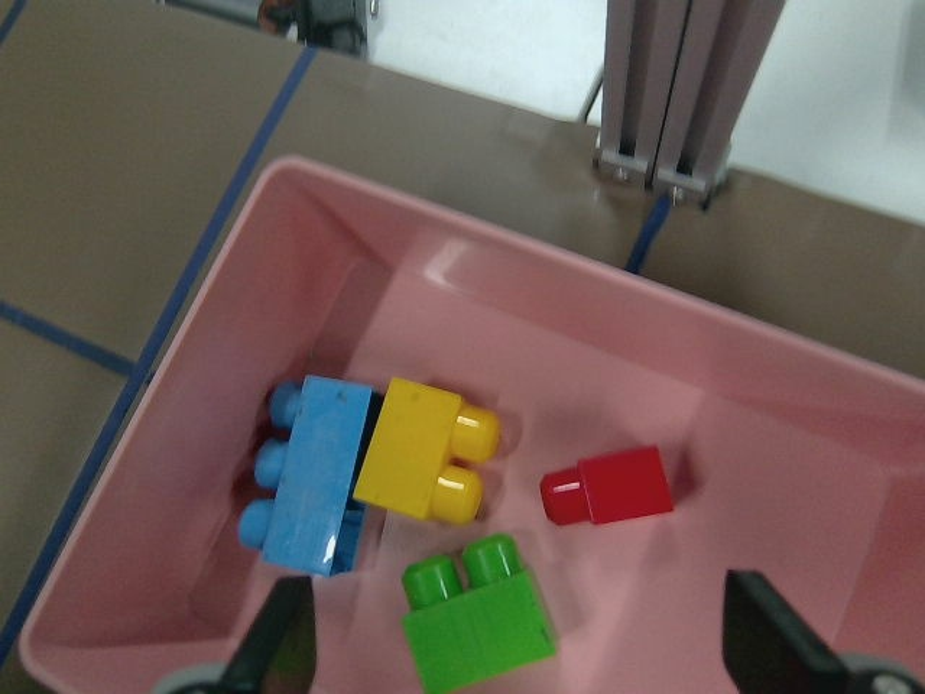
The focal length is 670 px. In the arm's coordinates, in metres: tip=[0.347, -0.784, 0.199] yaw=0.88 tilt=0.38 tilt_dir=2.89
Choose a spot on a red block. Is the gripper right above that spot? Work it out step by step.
Red block: at (612, 487)
Going straight down, the gripper lands at: (556, 541)
Error right in the picture ~ 0.030 m
Error up in the picture ~ 0.026 m
Picture right, in the arm's axes = (cos(yaw), sin(yaw)) = (cos(0.88), sin(0.88)) = (0.637, 0.771)
Picture up, in the arm's axes = (-sin(yaw), cos(yaw)) = (-0.771, 0.637)
Move = error right * picture right + error up * picture up = 0.030 * (0.637, 0.771) + 0.026 * (-0.771, 0.637) = (-0.001, 0.040) m
New position = tip + move = (0.347, -0.784) + (-0.001, 0.040) = (0.346, -0.744) m
Length of the move = sqrt((-0.001)**2 + 0.040**2) = 0.040 m
Lined up (within 0.02 m)? 0.040 >= 0.02, so no
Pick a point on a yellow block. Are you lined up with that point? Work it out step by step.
Yellow block: at (428, 427)
Going straight down, the gripper lands at: (556, 541)
Error right in the picture ~ -0.058 m
Error up in the picture ~ 0.058 m
Picture right, in the arm's axes = (cos(yaw), sin(yaw)) = (cos(0.88), sin(0.88)) = (0.637, 0.771)
Picture up, in the arm's axes = (-sin(yaw), cos(yaw)) = (-0.771, 0.637)
Move = error right * picture right + error up * picture up = -0.058 * (0.637, 0.771) + 0.058 * (-0.771, 0.637) = (-0.082, -0.008) m
New position = tip + move = (0.347, -0.784) + (-0.082, -0.008) = (0.265, -0.792) m
Length of the move = sqrt((-0.082)**2 + (-0.008)**2) = 0.082 m
Lined up (within 0.02 m)? 0.082 >= 0.02, so no
